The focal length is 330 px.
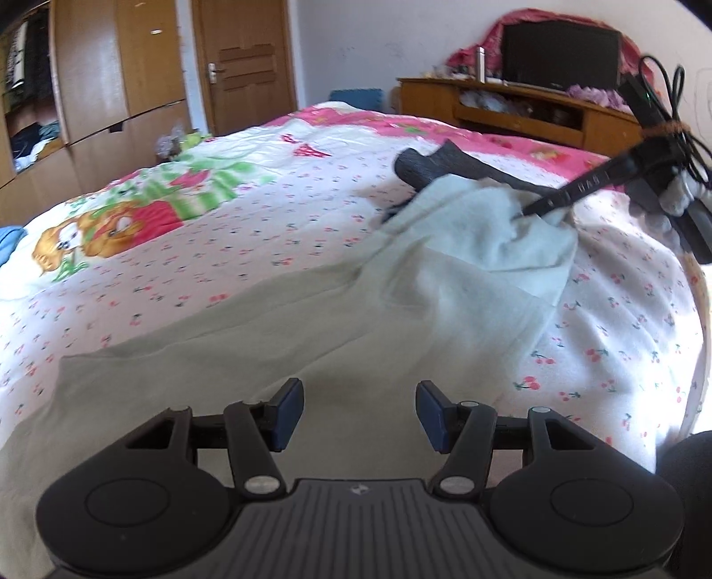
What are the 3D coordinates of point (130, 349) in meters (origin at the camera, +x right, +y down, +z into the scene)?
(-0.173, 0.031, 0.209)

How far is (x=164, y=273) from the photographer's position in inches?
12.71

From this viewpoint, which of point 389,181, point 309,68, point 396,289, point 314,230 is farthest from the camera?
point 309,68

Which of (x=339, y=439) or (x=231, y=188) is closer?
(x=339, y=439)

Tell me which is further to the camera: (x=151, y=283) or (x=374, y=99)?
(x=374, y=99)

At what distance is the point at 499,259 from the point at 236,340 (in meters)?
0.231

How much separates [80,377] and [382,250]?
27.0cm

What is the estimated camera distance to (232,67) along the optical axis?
210.7 cm

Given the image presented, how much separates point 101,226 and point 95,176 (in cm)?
162.4

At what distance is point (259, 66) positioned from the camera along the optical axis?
2259mm

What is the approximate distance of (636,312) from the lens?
8.81 inches

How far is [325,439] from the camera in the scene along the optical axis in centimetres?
17.0

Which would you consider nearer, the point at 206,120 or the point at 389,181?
the point at 389,181

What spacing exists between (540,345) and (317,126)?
923 millimetres

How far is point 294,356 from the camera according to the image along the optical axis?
215mm

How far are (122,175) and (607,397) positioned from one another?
230.5 cm

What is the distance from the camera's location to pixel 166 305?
0.251 metres

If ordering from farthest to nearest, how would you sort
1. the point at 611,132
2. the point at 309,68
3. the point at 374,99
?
the point at 309,68, the point at 374,99, the point at 611,132

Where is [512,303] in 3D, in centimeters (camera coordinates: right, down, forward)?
(12.7, -0.3, 25.3)

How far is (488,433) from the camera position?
0.079 m

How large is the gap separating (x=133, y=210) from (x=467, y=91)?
58.52 inches

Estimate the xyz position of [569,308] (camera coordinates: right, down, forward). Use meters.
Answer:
(0.181, 0.000, 0.244)

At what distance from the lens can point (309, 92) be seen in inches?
104.06
